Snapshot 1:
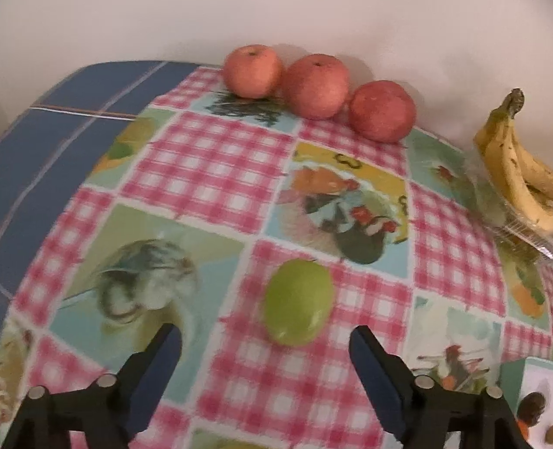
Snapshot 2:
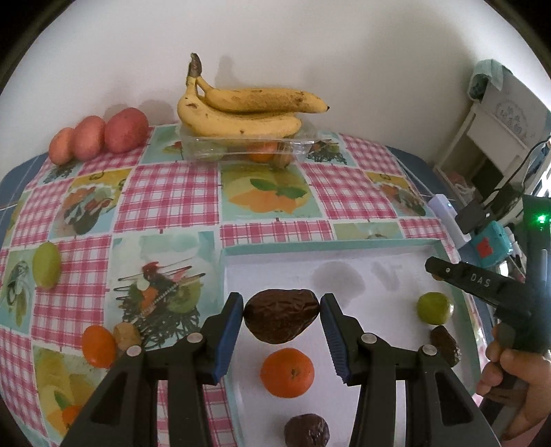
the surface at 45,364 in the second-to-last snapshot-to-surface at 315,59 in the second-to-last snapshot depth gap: 131 millimeters.
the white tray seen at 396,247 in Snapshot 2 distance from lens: 230 millimeters.
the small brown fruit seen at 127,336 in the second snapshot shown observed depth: 118 millimeters.
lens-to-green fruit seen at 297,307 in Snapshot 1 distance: 130 millimeters.
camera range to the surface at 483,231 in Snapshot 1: 231 millimeters.
